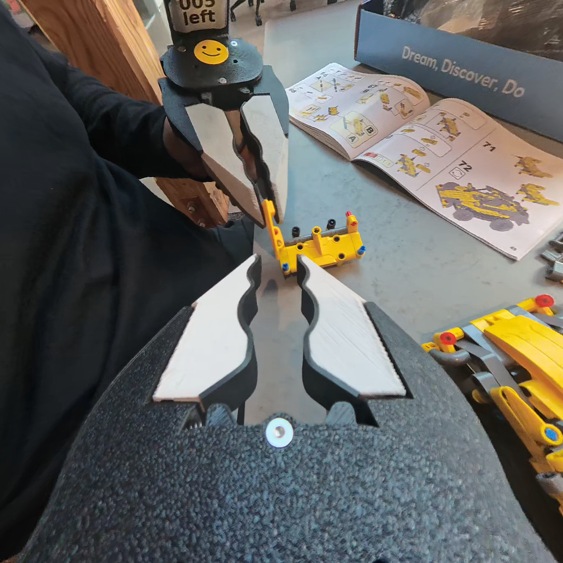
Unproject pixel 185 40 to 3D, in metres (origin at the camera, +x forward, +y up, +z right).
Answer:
(0.180, 0.184, -0.073)

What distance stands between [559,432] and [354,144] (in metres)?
0.279

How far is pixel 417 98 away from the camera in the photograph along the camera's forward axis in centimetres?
28.0

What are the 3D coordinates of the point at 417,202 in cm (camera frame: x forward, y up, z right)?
(23.0, 7.7, 13.3)

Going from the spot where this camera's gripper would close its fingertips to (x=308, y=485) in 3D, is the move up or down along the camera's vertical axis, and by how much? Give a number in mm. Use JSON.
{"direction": "down", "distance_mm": 52}

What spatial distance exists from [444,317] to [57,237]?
10.88 inches

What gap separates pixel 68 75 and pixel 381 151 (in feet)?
1.200

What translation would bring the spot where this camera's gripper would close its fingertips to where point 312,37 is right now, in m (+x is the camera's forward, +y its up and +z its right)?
(0.274, 0.426, 0.056)

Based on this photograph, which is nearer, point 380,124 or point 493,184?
point 493,184

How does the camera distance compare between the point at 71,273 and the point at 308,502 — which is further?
the point at 71,273

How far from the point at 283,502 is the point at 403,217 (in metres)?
0.239

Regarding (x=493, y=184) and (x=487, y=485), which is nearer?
(x=487, y=485)

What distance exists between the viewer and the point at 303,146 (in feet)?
0.973

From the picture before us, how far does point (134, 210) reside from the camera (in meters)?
0.210

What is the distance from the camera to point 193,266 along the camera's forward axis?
0.228m

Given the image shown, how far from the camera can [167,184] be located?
3.091ft

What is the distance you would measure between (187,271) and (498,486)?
22.1 cm

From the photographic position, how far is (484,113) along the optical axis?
24.8 cm

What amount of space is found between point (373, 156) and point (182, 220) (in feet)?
0.714

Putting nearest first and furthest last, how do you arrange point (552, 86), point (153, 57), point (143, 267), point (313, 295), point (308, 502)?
point (308, 502)
point (313, 295)
point (143, 267)
point (552, 86)
point (153, 57)

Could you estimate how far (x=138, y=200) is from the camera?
222mm

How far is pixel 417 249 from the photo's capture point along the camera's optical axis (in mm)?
208

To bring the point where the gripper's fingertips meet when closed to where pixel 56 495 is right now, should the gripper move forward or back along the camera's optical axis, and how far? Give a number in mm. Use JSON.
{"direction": "back", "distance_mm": 107}

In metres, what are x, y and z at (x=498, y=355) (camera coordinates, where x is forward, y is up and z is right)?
(0.132, -0.041, 0.121)

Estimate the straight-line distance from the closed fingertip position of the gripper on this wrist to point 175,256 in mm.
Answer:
115

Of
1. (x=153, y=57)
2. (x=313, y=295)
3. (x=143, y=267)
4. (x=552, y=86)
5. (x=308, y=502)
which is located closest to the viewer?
(x=308, y=502)

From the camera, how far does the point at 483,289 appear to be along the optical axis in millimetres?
183
